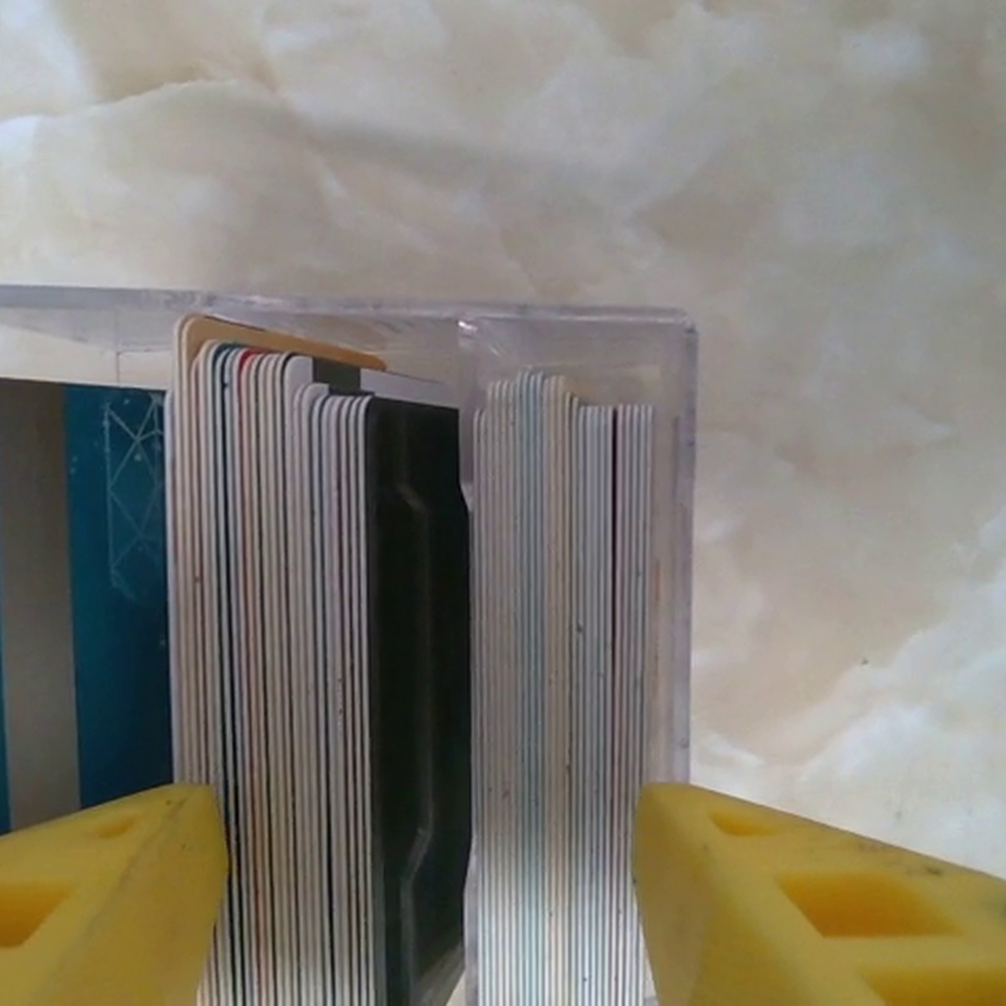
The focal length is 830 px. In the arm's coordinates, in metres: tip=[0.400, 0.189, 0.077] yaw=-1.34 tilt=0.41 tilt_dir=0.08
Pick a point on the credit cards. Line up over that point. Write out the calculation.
Credit cards: at (315, 671)
Going straight down, the gripper lands at: (425, 823)
Gap right in the image ≈ -0.011 m
Gap up in the image ≈ 0.018 m
Image right, in the arm's axes = (cos(yaw), sin(yaw)) = (cos(-1.34), sin(-1.34)) = (0.229, -0.973)
Image up, in the arm's axes = (-sin(yaw), cos(yaw)) = (0.973, 0.229)
Move = gap right × image right + gap up × image up = -0.011 × (0.229, -0.973) + 0.018 × (0.973, 0.229) = (0.015, 0.015) m
Target = tip + move = (0.400, 0.189) + (0.015, 0.015) = (0.415, 0.204) m
Length of the move = √(0.015² + 0.015²) = 0.021 m
Lined up already (within 0.02 m)? 0.021 ≥ 0.02, so no
